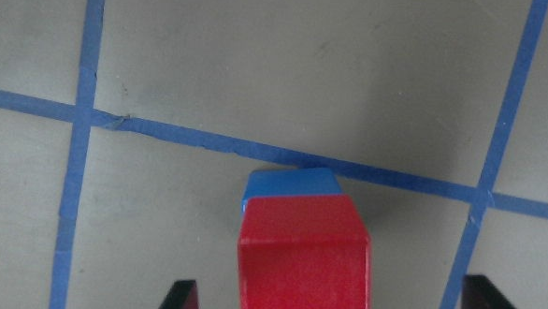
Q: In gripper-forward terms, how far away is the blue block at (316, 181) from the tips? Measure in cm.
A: The remaining forward travel before the fingers are even with the blue block at (316, 181) is 7.0 cm.
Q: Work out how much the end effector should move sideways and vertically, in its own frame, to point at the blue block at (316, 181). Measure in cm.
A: The alignment correction needed for the blue block at (316, 181) in the gripper frame is 0.1 cm to the left and 2.3 cm up.
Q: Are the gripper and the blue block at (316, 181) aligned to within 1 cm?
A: no
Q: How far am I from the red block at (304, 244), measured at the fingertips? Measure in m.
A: The gap from the gripper tips to the red block at (304, 244) is around 0.018 m.
